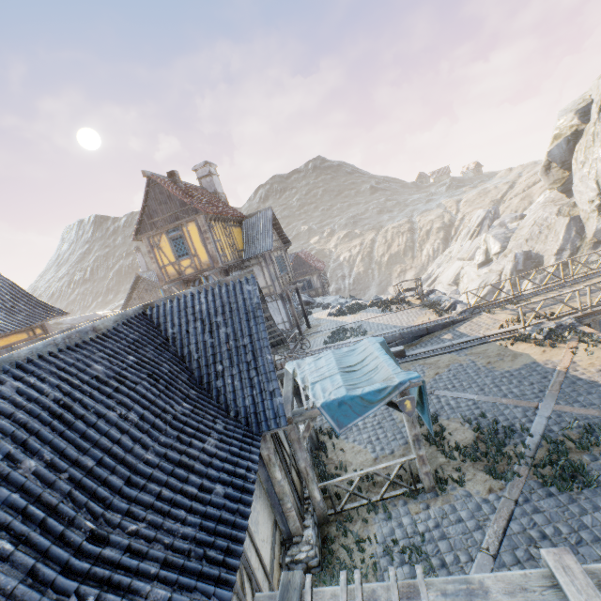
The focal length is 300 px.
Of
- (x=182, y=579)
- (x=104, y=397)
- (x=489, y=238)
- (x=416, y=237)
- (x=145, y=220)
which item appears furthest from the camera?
(x=416, y=237)

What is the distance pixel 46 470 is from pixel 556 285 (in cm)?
2209

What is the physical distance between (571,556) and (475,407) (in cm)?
769

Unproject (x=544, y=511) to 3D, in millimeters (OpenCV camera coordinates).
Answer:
(5027, 4349, 6199)

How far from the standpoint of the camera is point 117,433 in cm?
436

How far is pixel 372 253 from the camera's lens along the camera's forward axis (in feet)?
232

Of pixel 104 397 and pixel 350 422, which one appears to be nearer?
pixel 104 397

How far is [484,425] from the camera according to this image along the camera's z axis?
8.94m

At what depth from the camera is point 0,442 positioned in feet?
10.8

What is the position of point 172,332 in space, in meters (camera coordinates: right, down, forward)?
(-3.15, 0.80, 7.38)

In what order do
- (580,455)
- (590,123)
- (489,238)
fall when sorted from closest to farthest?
1. (580,455)
2. (590,123)
3. (489,238)

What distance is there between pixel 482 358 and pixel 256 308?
1030 centimetres

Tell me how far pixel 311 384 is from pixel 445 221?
68112 millimetres

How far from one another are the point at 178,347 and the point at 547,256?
127 ft

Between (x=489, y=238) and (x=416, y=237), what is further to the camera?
(x=416, y=237)

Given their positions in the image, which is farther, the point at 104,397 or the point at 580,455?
the point at 580,455

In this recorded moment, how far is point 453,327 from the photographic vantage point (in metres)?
17.0

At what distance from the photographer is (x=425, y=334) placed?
17.6 meters

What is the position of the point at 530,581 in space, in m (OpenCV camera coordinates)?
(2.18, 2.67, 2.86)

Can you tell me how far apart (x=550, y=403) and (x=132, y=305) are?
31.7 metres

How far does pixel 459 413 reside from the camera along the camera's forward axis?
9.52m

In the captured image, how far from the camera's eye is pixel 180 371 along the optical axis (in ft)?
21.4

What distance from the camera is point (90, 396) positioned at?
4547 millimetres
